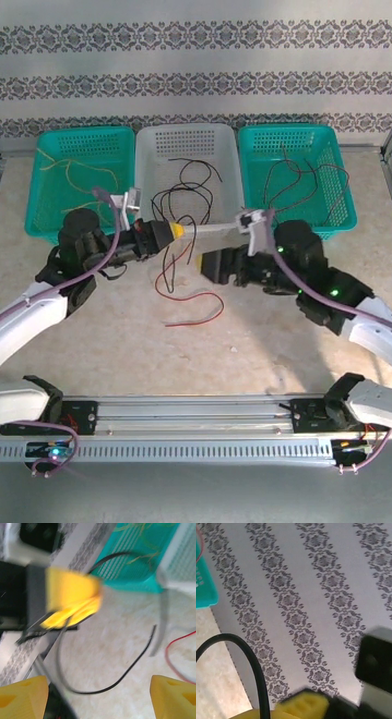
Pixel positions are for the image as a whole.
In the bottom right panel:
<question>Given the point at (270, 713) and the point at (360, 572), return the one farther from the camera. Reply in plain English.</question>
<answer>The point at (360, 572) is further.</answer>
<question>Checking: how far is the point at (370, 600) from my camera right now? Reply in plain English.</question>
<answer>Looks like 70.1cm.</answer>
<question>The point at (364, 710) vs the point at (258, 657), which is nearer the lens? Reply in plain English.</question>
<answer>the point at (364, 710)</answer>
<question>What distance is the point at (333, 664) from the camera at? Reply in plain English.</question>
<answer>The point at (333, 664) sits about 73.2cm away.</answer>
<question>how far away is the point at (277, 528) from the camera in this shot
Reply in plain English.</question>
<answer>Estimated at 71.7cm.</answer>
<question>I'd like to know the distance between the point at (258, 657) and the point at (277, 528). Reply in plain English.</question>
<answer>Straight line: 37.9cm.</answer>
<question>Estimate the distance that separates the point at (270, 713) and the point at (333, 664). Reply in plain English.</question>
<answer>~66.6cm</answer>
